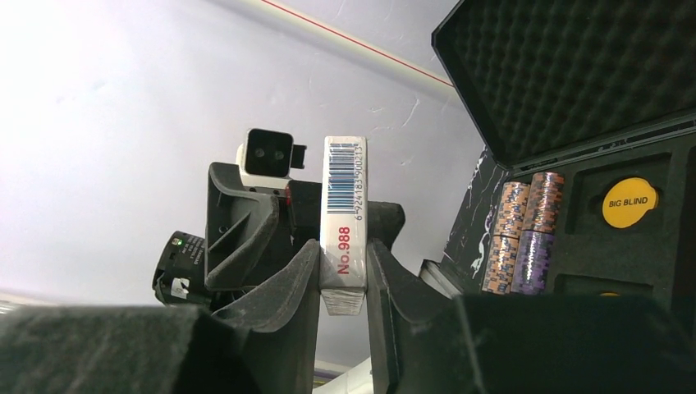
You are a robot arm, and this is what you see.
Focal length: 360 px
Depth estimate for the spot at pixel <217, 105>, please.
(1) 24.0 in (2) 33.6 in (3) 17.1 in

1

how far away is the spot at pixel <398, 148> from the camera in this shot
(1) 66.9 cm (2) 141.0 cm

1

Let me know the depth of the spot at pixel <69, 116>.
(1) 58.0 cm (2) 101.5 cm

1

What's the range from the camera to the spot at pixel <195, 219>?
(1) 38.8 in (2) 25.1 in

2

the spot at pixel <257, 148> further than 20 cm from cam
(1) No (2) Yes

2

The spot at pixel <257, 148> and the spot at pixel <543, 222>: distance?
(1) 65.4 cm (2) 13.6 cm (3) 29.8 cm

3

